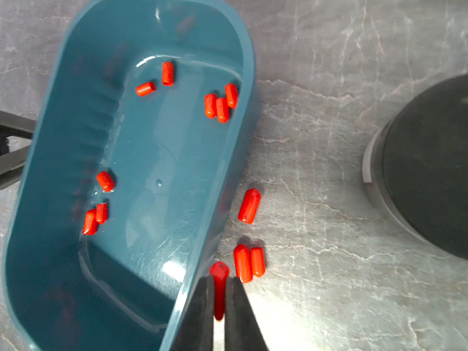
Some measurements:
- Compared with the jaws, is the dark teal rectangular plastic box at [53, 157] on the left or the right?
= left
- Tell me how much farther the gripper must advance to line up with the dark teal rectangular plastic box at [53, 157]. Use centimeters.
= 11.6
